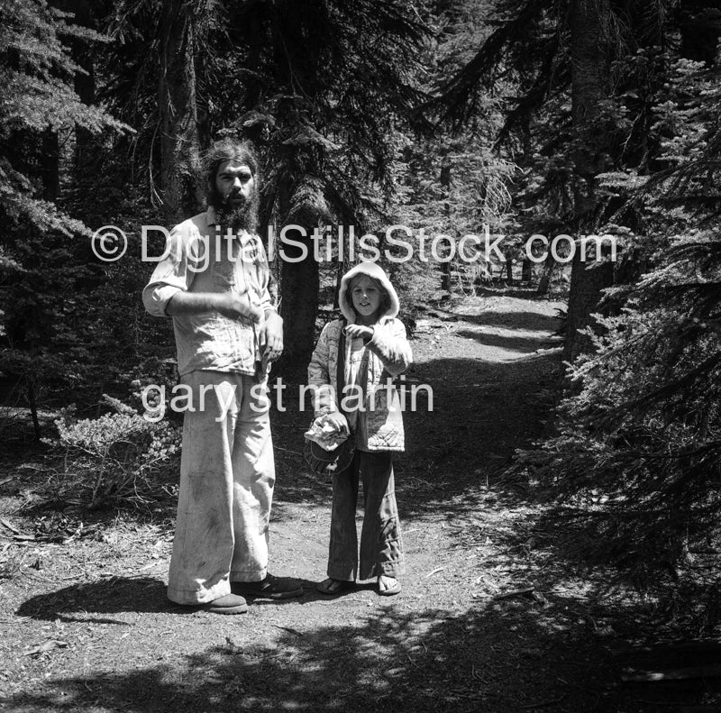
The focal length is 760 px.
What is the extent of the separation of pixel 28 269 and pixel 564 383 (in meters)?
5.69

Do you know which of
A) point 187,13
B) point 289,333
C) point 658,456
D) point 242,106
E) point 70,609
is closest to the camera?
point 658,456

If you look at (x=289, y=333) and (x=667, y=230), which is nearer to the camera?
(x=667, y=230)

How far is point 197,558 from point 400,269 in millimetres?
11934

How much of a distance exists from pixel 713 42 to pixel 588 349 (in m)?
4.33

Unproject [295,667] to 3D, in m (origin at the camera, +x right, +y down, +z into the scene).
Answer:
(-0.35, 1.68, 4.12)

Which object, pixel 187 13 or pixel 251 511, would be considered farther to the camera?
pixel 187 13

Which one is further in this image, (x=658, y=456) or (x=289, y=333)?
(x=289, y=333)

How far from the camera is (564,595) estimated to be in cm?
525

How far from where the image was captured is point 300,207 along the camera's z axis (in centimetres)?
940

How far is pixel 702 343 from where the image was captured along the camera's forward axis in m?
3.92

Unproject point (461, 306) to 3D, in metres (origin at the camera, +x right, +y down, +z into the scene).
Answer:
(3.29, -1.61, 24.73)

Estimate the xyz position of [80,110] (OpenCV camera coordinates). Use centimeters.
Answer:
(-252, -221, 685)

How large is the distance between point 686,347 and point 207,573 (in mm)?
3075

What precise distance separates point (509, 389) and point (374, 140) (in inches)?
182

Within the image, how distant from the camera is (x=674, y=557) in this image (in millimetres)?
3742

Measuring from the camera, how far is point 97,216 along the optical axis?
894 cm

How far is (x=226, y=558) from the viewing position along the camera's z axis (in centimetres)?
477

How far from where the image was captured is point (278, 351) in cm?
498

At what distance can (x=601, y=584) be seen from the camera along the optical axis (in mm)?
5285

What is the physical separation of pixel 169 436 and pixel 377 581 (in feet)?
8.29

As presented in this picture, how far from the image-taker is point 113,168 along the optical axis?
35.1 ft

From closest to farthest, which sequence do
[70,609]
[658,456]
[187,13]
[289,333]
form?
[658,456] < [70,609] < [187,13] < [289,333]
